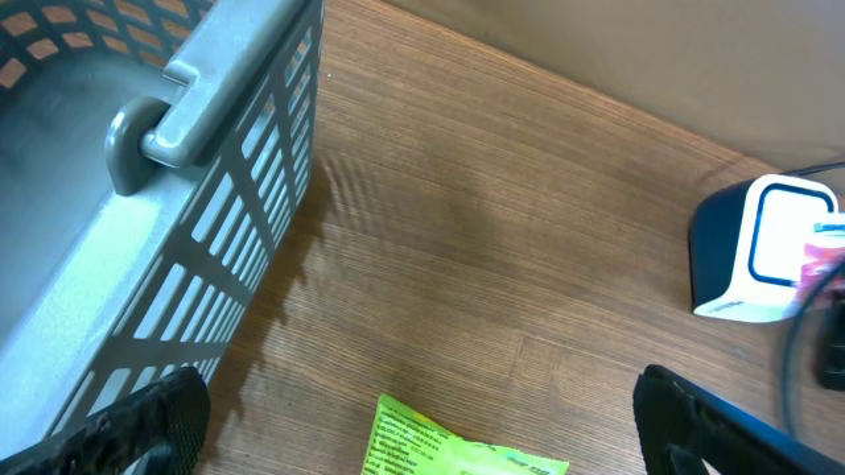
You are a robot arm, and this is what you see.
The separation between the fingertips and the green snack bag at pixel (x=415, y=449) measures 244 mm.
Distance from the fingertips to the white barcode scanner: 387 mm.
